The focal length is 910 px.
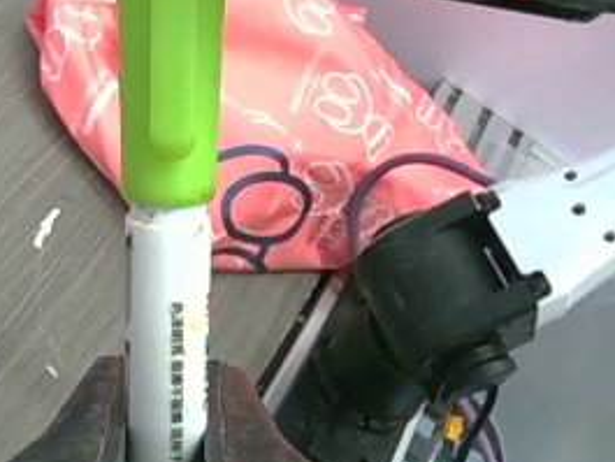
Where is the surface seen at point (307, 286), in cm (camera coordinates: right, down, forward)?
(-0.1, 3.6, 58.0)

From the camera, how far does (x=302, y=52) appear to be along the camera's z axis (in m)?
0.59

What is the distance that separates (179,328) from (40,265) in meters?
0.42

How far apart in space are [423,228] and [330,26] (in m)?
0.20

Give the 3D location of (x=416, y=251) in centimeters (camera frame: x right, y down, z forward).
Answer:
(5.0, 1.0, 44.4)

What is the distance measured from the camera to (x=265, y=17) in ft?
1.88

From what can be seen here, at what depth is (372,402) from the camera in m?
0.51

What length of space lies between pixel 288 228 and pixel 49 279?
14.7cm

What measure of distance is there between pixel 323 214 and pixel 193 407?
46.1cm

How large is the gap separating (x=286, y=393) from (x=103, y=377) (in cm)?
40.3

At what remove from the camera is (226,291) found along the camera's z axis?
549 mm

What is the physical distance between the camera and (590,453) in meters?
0.61

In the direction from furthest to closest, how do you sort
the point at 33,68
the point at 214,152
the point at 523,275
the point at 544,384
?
1. the point at 544,384
2. the point at 33,68
3. the point at 523,275
4. the point at 214,152

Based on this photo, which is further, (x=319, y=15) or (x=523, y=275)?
(x=319, y=15)

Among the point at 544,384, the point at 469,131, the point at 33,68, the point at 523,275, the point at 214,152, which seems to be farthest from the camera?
the point at 469,131

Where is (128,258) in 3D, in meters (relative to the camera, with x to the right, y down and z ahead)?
(-0.021, 0.003, 0.104)

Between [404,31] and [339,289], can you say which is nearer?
[339,289]

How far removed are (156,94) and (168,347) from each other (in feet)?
0.10

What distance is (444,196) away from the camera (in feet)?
1.96

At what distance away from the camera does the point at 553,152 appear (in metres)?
0.78

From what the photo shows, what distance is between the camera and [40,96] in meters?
0.57

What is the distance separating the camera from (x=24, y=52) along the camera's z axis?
0.58 meters
